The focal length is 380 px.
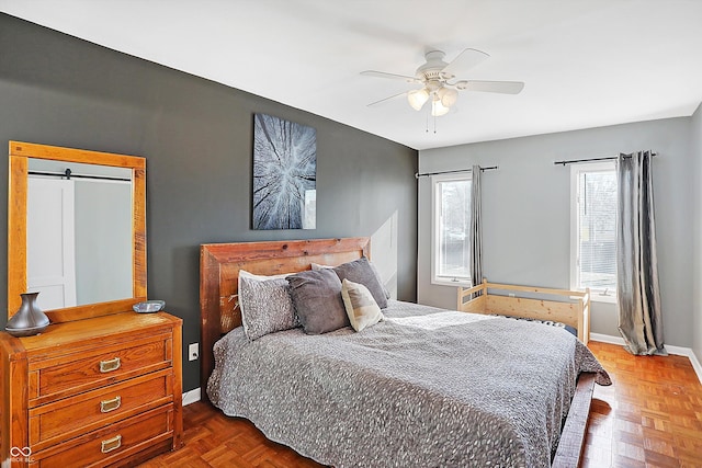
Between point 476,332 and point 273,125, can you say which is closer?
point 476,332

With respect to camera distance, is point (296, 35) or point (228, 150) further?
point (228, 150)

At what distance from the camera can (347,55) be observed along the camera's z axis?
243cm

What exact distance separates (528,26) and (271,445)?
283 cm

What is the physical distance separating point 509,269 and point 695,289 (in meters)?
1.74

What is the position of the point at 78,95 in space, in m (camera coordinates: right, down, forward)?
(-1.63, -0.82, 2.25)

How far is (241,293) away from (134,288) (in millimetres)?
678

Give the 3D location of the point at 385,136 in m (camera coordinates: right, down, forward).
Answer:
(0.43, -1.21, 4.68)

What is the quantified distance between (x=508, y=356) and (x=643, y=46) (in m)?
2.04

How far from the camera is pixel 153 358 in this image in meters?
2.14

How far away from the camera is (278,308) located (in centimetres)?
271

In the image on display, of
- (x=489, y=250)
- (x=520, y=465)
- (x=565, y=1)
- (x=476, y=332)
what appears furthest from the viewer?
(x=489, y=250)

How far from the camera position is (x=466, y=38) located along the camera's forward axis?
2184mm

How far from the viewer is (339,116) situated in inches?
152

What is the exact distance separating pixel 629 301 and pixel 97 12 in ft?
16.5

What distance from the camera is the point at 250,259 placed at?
3.04 meters

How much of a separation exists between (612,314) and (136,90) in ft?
16.4

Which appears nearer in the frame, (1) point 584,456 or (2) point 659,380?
(1) point 584,456

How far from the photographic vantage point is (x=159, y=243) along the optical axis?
8.53 ft

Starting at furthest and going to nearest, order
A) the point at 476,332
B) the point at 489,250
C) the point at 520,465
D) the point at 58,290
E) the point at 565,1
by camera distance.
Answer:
the point at 489,250, the point at 476,332, the point at 58,290, the point at 565,1, the point at 520,465

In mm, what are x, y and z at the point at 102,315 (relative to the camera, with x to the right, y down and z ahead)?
(-1529, 500, 2320)

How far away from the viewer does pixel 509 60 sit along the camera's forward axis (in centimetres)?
249

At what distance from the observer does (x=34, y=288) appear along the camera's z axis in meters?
2.08
